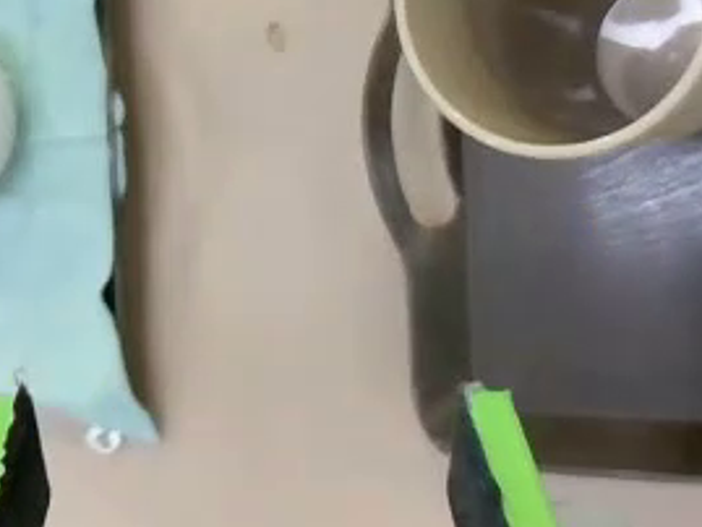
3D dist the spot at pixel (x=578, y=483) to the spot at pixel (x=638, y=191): 0.130 m
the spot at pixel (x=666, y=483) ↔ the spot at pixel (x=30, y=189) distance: 0.396 m
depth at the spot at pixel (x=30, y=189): 0.553 m
